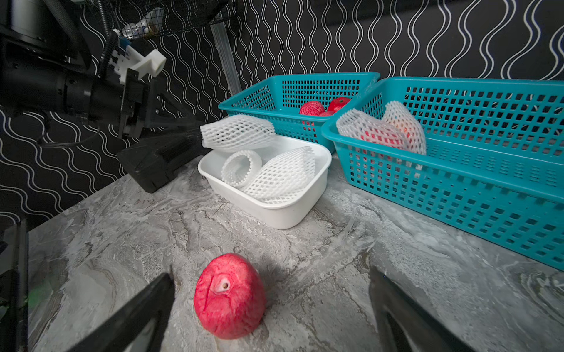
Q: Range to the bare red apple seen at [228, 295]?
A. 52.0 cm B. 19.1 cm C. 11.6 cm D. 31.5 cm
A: B
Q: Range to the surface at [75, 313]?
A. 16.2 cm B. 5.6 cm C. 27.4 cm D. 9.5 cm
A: C
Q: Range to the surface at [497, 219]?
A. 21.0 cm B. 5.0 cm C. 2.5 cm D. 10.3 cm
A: A
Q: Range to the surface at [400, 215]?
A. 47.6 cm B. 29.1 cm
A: B
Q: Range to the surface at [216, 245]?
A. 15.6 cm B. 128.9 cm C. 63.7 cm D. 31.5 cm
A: D
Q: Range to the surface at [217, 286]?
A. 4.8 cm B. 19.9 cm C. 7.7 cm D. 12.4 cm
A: B
